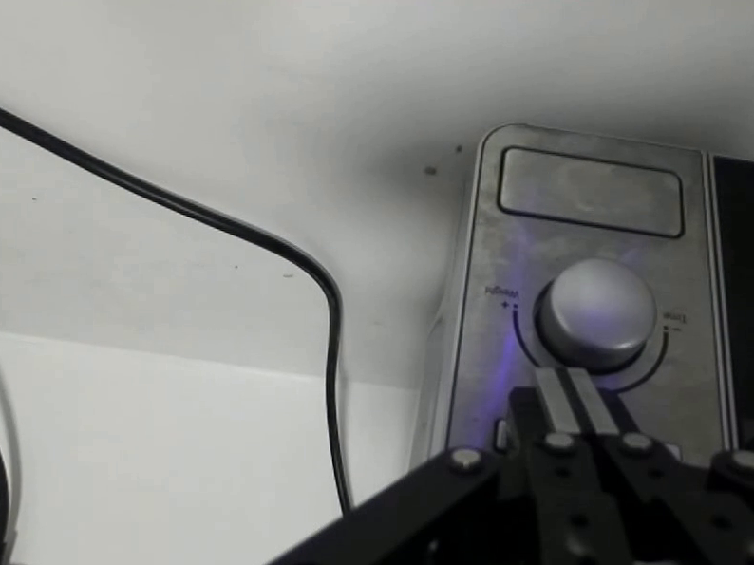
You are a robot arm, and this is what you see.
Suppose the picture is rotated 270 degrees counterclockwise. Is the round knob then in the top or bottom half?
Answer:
bottom
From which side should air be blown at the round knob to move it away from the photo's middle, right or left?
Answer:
left
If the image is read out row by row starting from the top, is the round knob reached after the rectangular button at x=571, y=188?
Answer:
yes
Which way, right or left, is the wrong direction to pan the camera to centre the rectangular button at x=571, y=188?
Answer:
left
